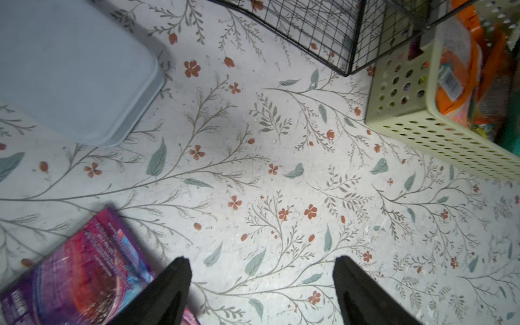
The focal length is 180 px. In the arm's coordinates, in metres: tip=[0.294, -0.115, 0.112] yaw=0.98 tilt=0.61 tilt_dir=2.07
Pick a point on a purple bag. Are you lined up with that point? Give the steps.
Purple bag: pixel (78, 267)
Going straight down, the gripper lands at: (230, 219)
Error right in the image ≈ -0.119 m
Error up in the image ≈ -0.022 m
Image right, in the arm's axes = (cos(yaw), sin(yaw)) = (cos(0.98), sin(0.98)) = (0.557, 0.830)
Image up, in the arm's axes = (-sin(yaw), cos(yaw)) = (-0.830, 0.557)
Move = error right * image right + error up * image up = -0.119 * (0.557, 0.830) + (-0.022) * (-0.830, 0.557) = (-0.048, -0.111) m
New position = tip + move = (0.294, -0.115) + (-0.048, -0.111) = (0.246, -0.226) m
Length of the move = sqrt((-0.048)^2 + (-0.111)^2) = 0.121 m
Lined up (within 0.02 m)? 0.121 >= 0.02, so no
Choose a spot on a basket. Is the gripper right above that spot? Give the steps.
Basket: pixel (408, 132)
Going straight down, the gripper lands at: (230, 219)
Error right in the image ≈ 0.211 m
Error up in the image ≈ 0.091 m
Image right, in the arm's axes = (cos(yaw), sin(yaw)) = (cos(0.98), sin(0.98)) = (0.557, 0.830)
Image up, in the arm's axes = (-sin(yaw), cos(yaw)) = (-0.830, 0.557)
Move = error right * image right + error up * image up = 0.211 * (0.557, 0.830) + 0.091 * (-0.830, 0.557) = (0.042, 0.226) m
New position = tip + move = (0.294, -0.115) + (0.042, 0.226) = (0.336, 0.111) m
Length of the move = sqrt(0.042^2 + 0.226^2) = 0.230 m
Lined up (within 0.02 m)? 0.230 >= 0.02, so no
